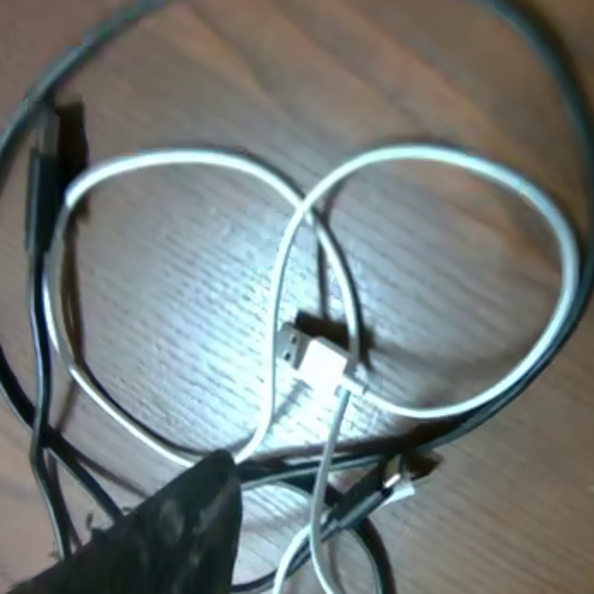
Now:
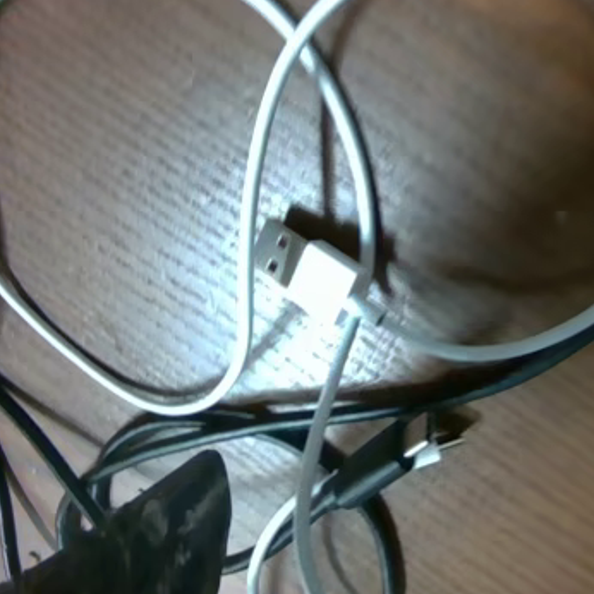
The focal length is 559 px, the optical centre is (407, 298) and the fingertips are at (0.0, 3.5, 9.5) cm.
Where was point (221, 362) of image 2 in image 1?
[248, 427]
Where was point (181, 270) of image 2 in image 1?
[218, 360]
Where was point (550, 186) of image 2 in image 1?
[473, 294]
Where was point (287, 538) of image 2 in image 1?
[304, 557]
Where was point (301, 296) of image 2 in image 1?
[307, 376]
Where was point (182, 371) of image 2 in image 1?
[217, 436]
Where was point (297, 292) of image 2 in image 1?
[305, 373]
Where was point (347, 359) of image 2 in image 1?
[342, 421]
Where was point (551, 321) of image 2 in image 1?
[486, 385]
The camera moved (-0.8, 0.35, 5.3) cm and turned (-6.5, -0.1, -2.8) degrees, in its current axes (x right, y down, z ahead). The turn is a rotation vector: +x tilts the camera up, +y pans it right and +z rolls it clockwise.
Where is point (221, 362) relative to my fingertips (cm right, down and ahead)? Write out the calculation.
Match in image 1: (248, 427)
Lens distortion: small
With the camera's turn undone = (248, 427) rotated by (6.5, 0.1, 2.8) degrees = (248, 354)
Parallax in x = 248 - 221 = 27 px
Pixels from centre = 248 - 407 = -159 px
Depth = (focal length * move right - pixels from centre * move ahead) / parallax = (559 * (-0.8) - (-159) * 5.3) / 27 = (-447.2 - (-842.7)) / 27 = 395.5 / 27 = 14.6 cm
Right of the camera = (x - centre x) * depth / focal length = (221 - 407) * 14.6 / 559 = -4.9 cm
Down from the camera = (y - centre y) * depth / focal length = (362 - 298) * 14.6 / 559 = 1.7 cm
From the fingertips = (right, down, depth) - fingertips = (-4.9, 1.7, 14.6) - (0.0, 3.5, 9.5) = (-4.9, -1.8, 5.1) cm
Would the fingertips close on that exact spot? no
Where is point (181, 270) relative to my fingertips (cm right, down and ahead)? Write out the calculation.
Match in image 1: (218, 360)
Lens distortion: small
With the camera's turn undone = (218, 360) rotated by (6.5, 0.1, 2.8) degrees = (219, 287)
Parallax in x = 219 - 181 = 38 px
Pixels from centre = 219 - 407 = -188 px
Depth = (focal length * move right - pixels from centre * move ahead) / parallax = (559 * (-0.8) - (-188) * 5.3) / 38 = (-447.2 - (-996.4)) / 38 = 549.2 / 38 = 14.5 cm
Right of the camera = (x - centre x) * depth / focal length = (181 - 407) * 14.5 / 559 = -5.9 cm
Down from the camera = (y - centre y) * depth / focal length = (270 - 298) * 14.5 / 559 = -0.7 cm
From the fingertips = (right, down, depth) - fingertips = (-5.9, -0.7, 14.5) - (0.0, 3.5, 9.5) = (-5.9, -4.2, 5.0) cm
Would the fingertips close on that exact spot? no
